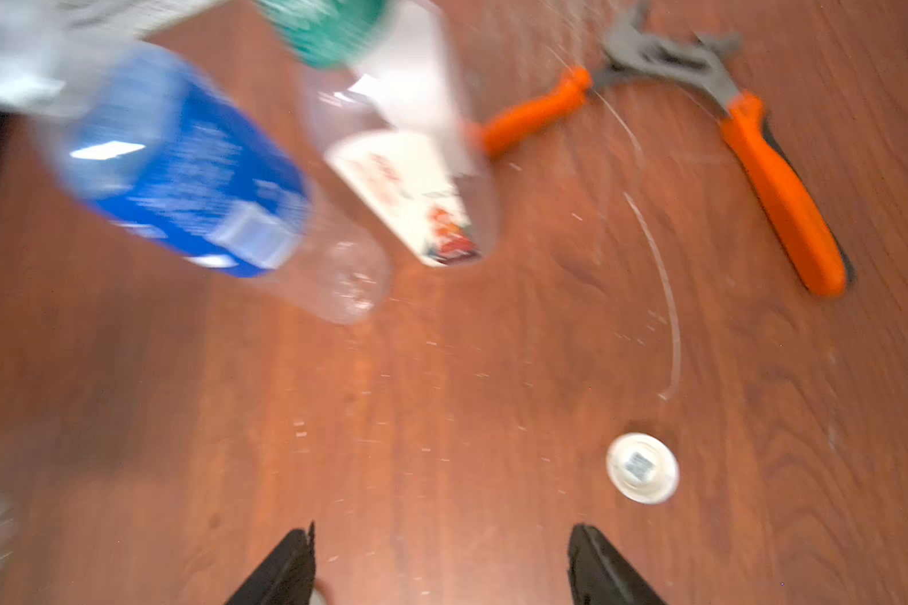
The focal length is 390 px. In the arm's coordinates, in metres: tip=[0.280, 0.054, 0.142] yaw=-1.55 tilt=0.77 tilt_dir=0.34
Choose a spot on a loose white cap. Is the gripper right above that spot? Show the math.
Loose white cap: at (642, 468)
Going straight down, the gripper lands at: (514, 491)
Gap right in the picture ≈ 0.066 m
Gap up in the picture ≈ 0.014 m
Picture right, in the arm's axes = (cos(yaw), sin(yaw)) = (cos(-1.55), sin(-1.55)) = (0.021, -1.000)
Picture up, in the arm's axes = (-sin(yaw), cos(yaw)) = (1.000, 0.021)
Move = gap right × picture right + gap up × picture up = 0.066 × (0.021, -1.000) + 0.014 × (1.000, 0.021) = (0.015, -0.066) m
New position = tip + move = (0.280, 0.054) + (0.015, -0.066) = (0.295, -0.012) m
Length of the move = √(0.015² + (-0.066)²) = 0.068 m
Lined up (within 0.02 m)? 0.068 ≥ 0.02, so no
